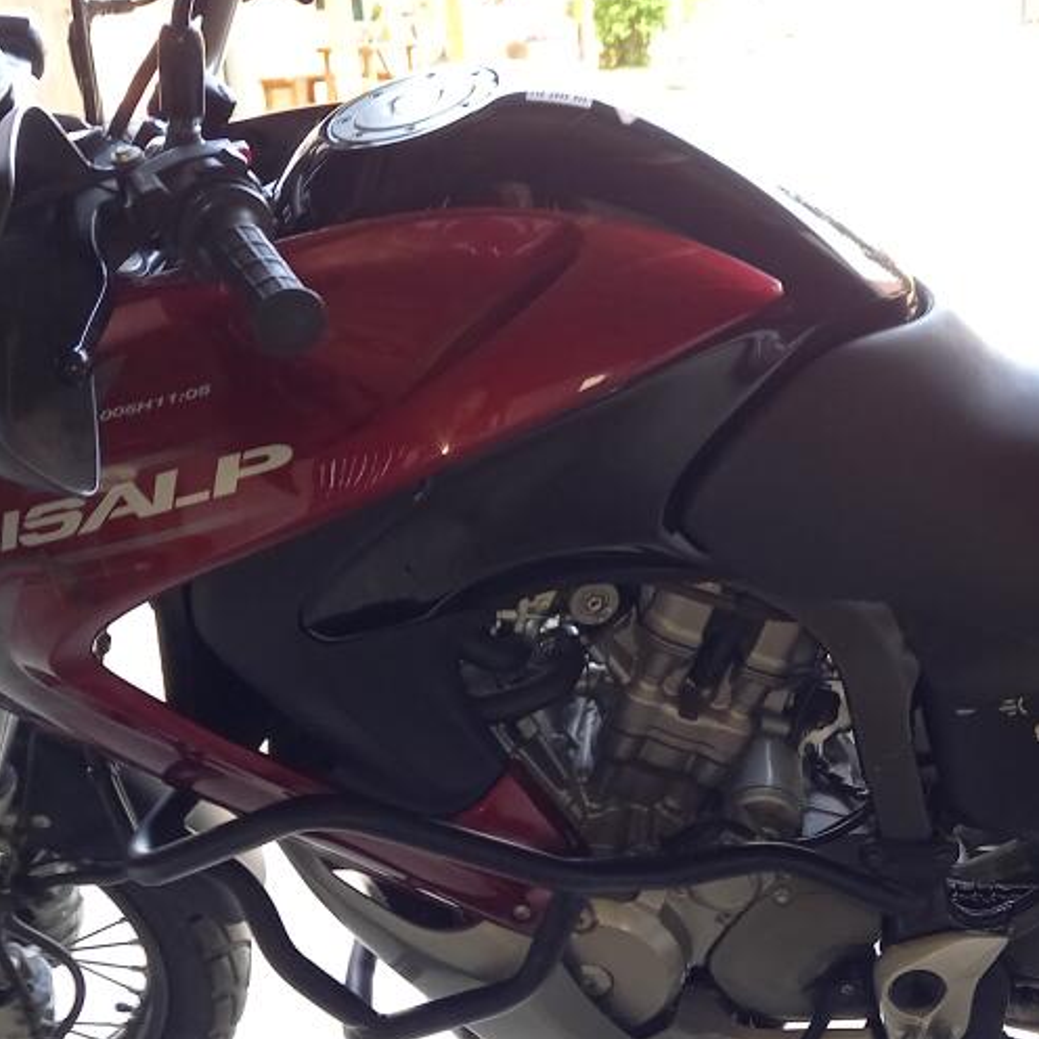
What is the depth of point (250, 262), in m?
0.92
